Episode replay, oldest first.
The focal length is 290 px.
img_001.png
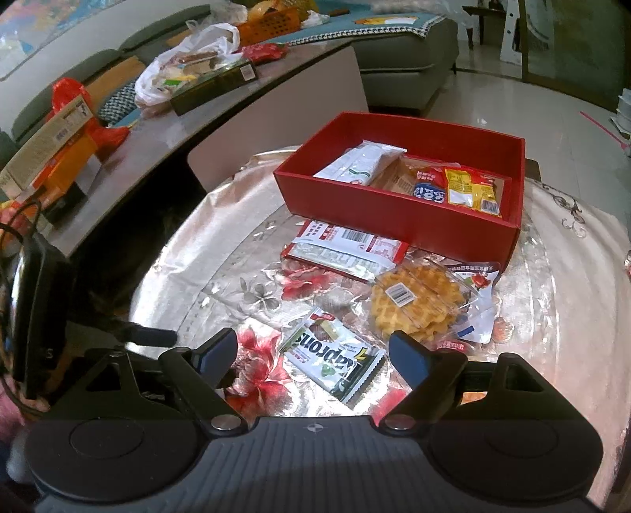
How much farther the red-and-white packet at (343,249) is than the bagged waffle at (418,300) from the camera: 95 mm.
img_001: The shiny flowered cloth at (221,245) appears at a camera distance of 400 mm.
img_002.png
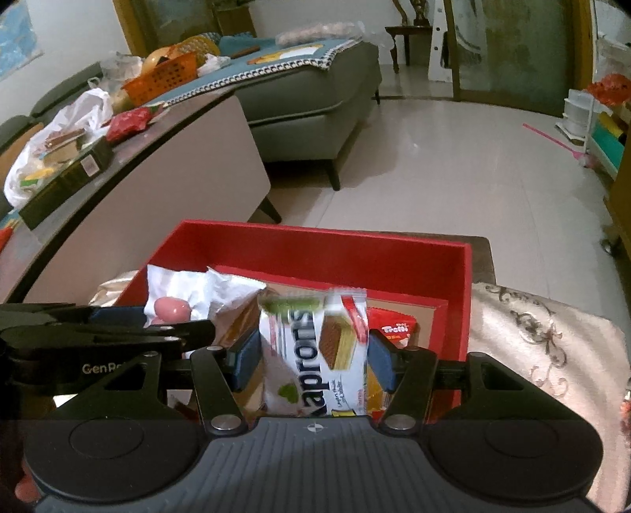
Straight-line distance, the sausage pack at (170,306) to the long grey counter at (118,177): 296 mm.
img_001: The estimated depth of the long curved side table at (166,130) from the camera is 478 mm.
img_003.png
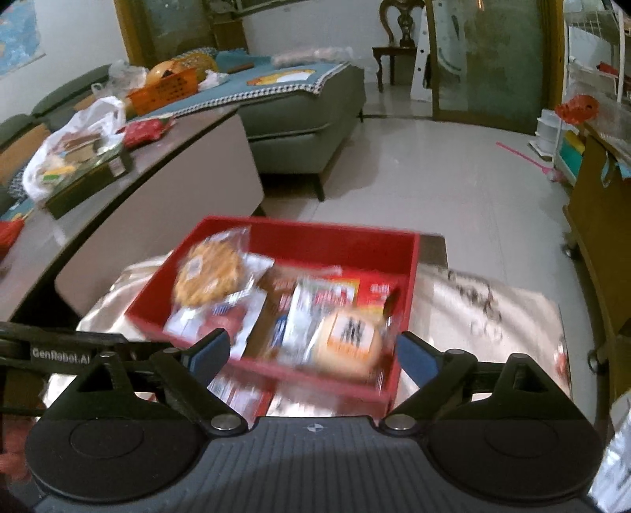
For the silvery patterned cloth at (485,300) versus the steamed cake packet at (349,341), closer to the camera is the steamed cake packet.
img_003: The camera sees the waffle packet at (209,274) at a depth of 283 mm.
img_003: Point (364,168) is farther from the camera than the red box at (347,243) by 780 mm.
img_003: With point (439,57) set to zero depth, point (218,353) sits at -1134 mm.
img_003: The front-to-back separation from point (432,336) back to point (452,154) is 847 mm.
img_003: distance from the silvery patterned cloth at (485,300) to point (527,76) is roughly 1620 mm
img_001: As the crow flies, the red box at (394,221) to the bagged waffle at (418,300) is 102 mm.
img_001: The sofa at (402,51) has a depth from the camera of 666 mm.
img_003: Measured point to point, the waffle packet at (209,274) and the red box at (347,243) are 157 mm apart.
